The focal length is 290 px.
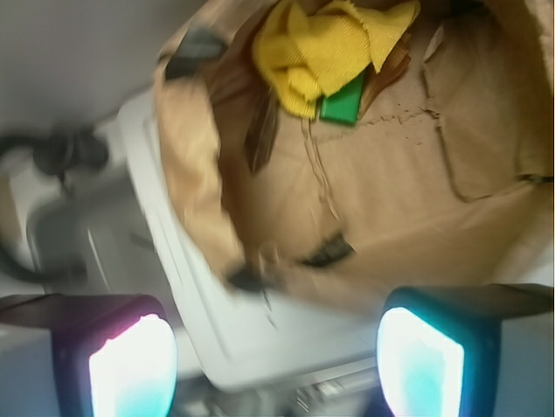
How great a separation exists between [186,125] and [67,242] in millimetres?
226

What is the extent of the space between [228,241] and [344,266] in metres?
0.129

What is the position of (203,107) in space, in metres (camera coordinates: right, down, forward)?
(-0.030, -0.053, 0.143)

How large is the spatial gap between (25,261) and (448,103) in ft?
1.408

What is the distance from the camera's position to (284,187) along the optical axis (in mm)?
237

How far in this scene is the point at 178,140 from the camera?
0.469 ft

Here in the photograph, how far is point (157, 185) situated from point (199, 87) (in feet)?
0.439

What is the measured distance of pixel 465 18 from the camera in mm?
204

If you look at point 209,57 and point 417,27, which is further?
point 417,27

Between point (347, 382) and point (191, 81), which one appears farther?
point (347, 382)

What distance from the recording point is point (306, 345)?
243mm

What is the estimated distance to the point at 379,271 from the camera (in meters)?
0.224

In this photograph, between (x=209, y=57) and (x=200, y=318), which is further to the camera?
(x=200, y=318)

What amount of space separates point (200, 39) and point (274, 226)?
14.6cm

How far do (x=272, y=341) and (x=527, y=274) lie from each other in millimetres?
215

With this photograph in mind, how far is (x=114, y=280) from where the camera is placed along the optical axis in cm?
27.7

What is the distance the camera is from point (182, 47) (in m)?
0.136

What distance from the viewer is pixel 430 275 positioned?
0.713 ft

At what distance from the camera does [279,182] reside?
23.8cm

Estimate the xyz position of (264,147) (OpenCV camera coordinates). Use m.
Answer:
(0.001, -0.053, 0.231)

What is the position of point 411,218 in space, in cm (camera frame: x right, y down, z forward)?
(11.8, 0.5, 22.5)
